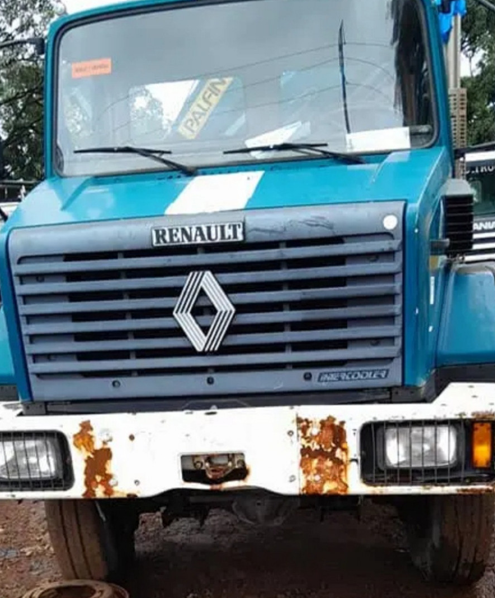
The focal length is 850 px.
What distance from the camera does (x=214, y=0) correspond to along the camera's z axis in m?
4.00

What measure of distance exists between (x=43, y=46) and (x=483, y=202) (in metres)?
8.91

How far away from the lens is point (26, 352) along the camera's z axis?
3.30 metres

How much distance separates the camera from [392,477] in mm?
3036

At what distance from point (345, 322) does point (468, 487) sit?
2.38ft

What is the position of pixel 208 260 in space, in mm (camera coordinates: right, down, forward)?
(-142, -139, 3082)

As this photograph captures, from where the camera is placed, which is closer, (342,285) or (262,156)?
(342,285)

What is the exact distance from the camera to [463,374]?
3.34 metres

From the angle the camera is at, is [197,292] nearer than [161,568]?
Yes

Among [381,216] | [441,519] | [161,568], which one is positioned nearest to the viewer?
[381,216]

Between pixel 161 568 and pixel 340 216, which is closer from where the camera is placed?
pixel 340 216

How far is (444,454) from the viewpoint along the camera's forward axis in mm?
3009

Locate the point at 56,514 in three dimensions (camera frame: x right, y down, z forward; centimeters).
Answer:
(-85, 96, 378)

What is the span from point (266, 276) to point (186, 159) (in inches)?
37.9

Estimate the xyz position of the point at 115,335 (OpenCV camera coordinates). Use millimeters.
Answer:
(-500, 137, 3220)

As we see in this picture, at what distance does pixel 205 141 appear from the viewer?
151 inches

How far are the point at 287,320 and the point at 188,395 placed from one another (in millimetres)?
487

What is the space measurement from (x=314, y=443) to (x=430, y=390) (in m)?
0.55

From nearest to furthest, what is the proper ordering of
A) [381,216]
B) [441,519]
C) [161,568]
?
[381,216], [441,519], [161,568]

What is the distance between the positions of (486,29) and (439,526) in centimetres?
1273

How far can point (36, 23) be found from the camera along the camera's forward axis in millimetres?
18373

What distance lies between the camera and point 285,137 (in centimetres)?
376

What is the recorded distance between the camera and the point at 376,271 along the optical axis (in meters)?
3.00
